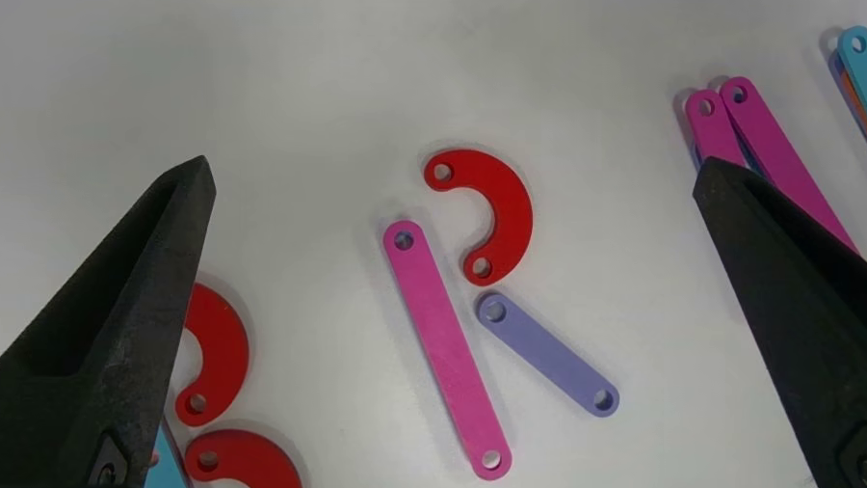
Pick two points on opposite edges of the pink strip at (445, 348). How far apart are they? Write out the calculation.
True span ≈ 13.1 cm
Edge pixels: (396, 222), (497, 477)
Span in the image = √((497 − 396)² + (477 − 222)²) = 274 px
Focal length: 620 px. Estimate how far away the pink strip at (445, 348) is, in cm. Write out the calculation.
Depth = focal length × true span ÷ span in the image = 620 × 13.1 ÷ 274 = 29.6 cm
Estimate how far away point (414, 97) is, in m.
0.31
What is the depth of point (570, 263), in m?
0.32
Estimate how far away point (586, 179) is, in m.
0.32
